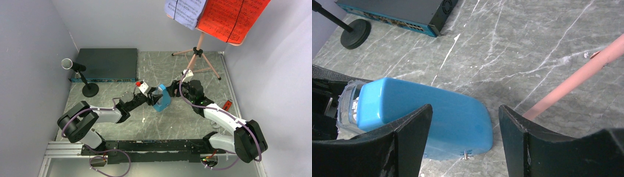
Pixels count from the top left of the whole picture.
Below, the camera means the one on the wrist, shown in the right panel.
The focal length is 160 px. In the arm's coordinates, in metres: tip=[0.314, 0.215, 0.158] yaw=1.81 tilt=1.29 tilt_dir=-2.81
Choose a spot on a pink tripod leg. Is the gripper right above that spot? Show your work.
Pink tripod leg: pixel (577, 77)
Where the gripper would land: (496, 130)
Offset right in the picture ≈ 0.109 m
Offset up in the picture ≈ 0.033 m
Picture right, in the arm's axes = (cos(yaw), sin(yaw)) = (cos(1.81), sin(1.81)) = (-0.237, 0.972)
Picture up, in the arm's axes = (-sin(yaw), cos(yaw)) = (-0.972, -0.237)
Move = offset right × picture right + offset up × picture up = 0.109 × (-0.237, 0.972) + 0.033 × (-0.972, -0.237) = (-0.058, 0.098) m
Target = tip + move = (0.314, 0.215) + (-0.058, 0.098) = (0.256, 0.313) m
Length of the move = √((-0.058)² + 0.098²) = 0.114 m
Lined up (within 0.02 m)? 0.114 ≥ 0.02, so no
